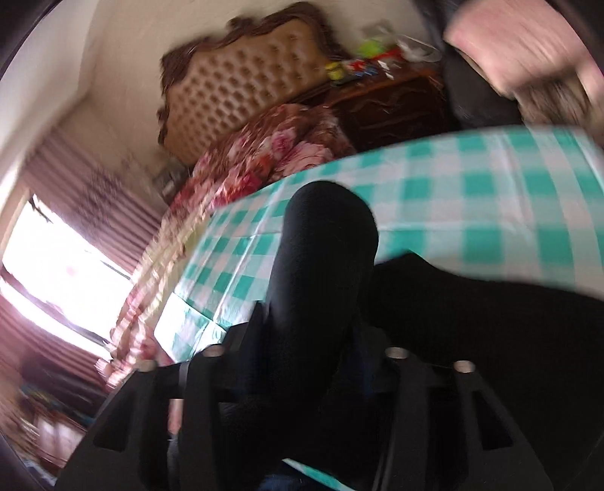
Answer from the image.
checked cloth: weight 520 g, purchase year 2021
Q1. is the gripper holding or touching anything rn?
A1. It looks to be in contact with some black fabric, though it's too dark to tell whether it's actually gripping it.

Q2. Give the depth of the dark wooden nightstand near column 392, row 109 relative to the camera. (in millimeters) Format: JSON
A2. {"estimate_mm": 794}

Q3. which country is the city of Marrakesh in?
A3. Marrakesh is in Morocco.

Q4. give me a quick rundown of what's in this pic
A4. A tilted view of a bedroom with a black gripper and dark fabric up front, a teal-and-white checked cloth behind them, and a bed with a tufted headboard, floral bedding and a dark wooden nightstand in the back.

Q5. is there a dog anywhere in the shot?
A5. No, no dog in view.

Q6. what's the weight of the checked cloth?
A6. The checked cloth weighs 520 g.

